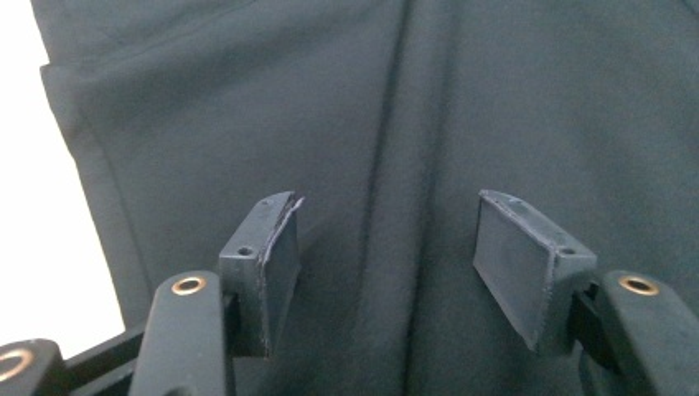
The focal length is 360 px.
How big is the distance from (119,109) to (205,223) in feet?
0.252

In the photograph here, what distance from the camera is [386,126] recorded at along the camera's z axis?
6.12 inches

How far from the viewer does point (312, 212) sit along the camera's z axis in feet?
0.442

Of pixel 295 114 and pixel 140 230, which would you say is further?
pixel 295 114

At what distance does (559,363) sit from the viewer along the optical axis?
0.107 m

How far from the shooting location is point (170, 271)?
0.385 ft

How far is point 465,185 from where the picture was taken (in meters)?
0.143

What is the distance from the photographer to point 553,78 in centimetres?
16.7

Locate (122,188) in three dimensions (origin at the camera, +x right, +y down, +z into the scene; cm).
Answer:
(-9.0, -0.4, 14.0)

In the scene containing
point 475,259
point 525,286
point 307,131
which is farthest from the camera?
point 307,131

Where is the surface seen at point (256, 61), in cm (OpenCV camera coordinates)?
(-4.5, -6.5, 17.0)

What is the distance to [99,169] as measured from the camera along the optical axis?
0.144 metres

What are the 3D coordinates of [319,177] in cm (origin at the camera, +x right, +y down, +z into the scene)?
(-1.2, -0.8, 14.4)

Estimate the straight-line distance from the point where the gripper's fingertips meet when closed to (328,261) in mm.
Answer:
24

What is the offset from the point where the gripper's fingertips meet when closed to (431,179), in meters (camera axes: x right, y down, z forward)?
(0.023, -0.015, 0.028)

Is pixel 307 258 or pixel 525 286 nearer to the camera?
pixel 525 286

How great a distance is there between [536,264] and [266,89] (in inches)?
5.30

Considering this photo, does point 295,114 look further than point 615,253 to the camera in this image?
Yes

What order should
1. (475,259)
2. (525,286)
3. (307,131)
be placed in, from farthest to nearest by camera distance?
1. (307,131)
2. (475,259)
3. (525,286)

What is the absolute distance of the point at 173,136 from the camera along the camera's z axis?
15.7 centimetres

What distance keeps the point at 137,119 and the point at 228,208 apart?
68 mm

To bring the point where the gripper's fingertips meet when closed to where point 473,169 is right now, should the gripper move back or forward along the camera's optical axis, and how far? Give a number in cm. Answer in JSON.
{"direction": "forward", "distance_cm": 3.4}

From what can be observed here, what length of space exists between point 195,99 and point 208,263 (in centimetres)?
8.4

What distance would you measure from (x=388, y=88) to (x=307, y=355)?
4.59 inches

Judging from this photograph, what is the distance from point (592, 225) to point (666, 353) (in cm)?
9.7

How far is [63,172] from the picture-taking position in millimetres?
145

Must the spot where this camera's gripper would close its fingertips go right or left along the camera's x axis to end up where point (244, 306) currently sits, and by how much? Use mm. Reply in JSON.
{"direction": "left", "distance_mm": 31}
